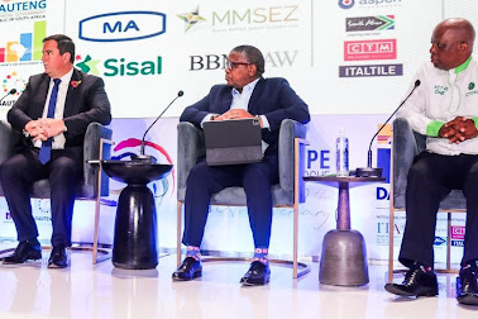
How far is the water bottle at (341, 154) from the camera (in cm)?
390.8
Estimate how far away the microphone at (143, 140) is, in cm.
329.5
